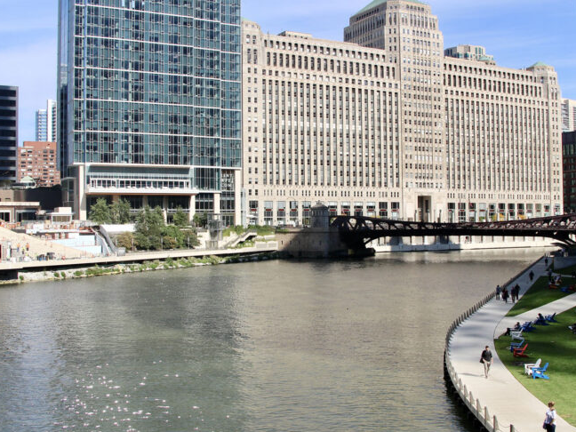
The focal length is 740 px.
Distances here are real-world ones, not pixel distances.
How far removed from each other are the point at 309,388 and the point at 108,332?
29312mm

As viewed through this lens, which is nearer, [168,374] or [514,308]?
[168,374]

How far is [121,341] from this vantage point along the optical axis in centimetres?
6687

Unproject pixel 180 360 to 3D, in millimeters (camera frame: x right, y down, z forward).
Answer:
(-8420, 11379, 58593)

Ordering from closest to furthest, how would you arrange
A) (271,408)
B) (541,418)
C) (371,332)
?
(541,418) < (271,408) < (371,332)

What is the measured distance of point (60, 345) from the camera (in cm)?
6546

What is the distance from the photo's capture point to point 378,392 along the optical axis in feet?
156

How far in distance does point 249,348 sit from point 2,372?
63.5 feet

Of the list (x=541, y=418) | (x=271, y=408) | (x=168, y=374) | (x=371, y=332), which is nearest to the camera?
(x=541, y=418)

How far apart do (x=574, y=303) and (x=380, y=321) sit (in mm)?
20840

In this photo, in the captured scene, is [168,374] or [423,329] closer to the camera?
[168,374]

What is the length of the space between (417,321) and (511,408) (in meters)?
37.0

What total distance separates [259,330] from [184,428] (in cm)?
3116

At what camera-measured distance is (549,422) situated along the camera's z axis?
33170mm

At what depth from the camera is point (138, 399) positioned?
4730 cm

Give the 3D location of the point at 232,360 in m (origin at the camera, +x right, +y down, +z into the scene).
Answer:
(-4.34, 11.32, 58.21)

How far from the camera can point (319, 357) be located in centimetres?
5833

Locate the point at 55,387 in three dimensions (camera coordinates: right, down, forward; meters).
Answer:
(-15.87, 11.70, 51.01)

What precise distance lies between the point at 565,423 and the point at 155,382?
90.2 feet

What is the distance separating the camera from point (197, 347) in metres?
64.1

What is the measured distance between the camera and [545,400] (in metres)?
40.0

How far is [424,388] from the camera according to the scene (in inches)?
1895

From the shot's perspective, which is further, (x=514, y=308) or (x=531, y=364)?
(x=514, y=308)
